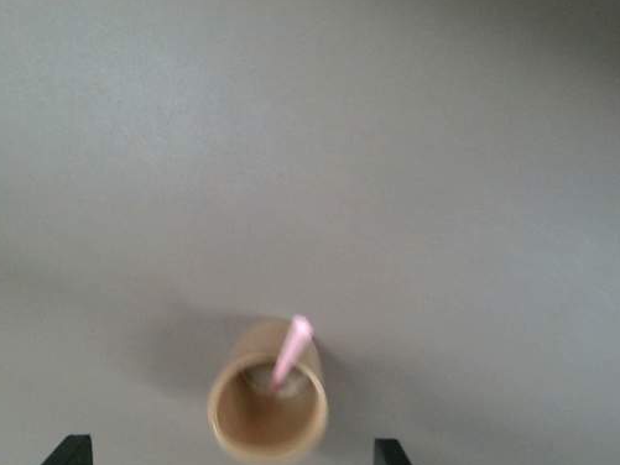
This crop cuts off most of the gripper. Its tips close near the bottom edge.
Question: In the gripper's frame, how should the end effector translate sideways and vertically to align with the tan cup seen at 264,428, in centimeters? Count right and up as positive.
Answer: (0.9, -9.0)

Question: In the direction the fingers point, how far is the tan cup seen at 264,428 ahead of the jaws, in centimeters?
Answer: 21.6

